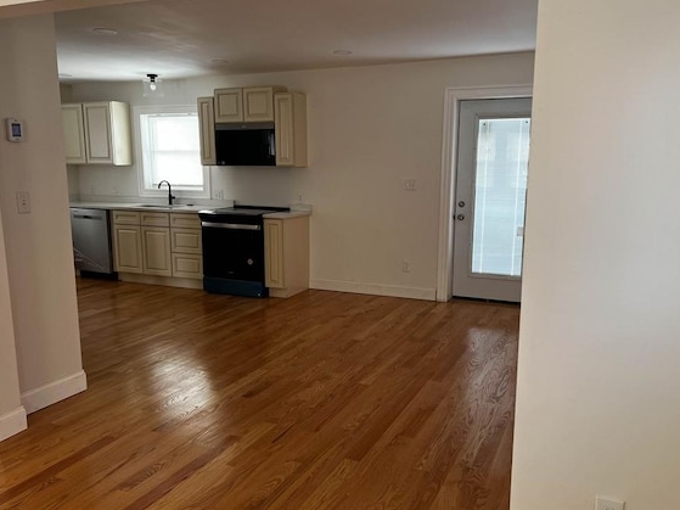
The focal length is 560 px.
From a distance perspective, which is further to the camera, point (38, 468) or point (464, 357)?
point (464, 357)

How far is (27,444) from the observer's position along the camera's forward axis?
2.75 m

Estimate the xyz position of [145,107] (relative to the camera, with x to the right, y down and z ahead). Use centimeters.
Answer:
(-238, -180, 690)

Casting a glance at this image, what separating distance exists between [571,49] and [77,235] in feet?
21.2

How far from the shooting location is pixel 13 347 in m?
2.84

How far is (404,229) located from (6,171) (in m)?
3.71

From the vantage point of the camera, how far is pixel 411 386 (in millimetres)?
3489

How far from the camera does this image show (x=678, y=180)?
1495mm

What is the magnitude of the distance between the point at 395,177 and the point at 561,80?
13.6 ft

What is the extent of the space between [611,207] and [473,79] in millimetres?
4032

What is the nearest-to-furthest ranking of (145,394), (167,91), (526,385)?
(526,385)
(145,394)
(167,91)

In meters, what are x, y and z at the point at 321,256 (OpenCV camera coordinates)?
(-0.20, 0.01, 6.13)

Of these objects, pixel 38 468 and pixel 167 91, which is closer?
pixel 38 468

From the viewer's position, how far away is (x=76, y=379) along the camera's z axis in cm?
336

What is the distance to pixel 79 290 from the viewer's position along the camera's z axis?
6191 millimetres

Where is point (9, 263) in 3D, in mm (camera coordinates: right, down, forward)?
(-1730, 45, 2920)

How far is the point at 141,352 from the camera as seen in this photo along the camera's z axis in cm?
414

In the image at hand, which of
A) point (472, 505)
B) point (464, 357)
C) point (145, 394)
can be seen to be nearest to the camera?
point (472, 505)

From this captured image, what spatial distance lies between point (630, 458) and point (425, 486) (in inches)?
39.5

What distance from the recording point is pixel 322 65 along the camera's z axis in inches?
221

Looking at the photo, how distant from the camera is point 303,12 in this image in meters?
3.64

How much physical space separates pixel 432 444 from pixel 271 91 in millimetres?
4115

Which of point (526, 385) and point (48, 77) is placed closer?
point (526, 385)
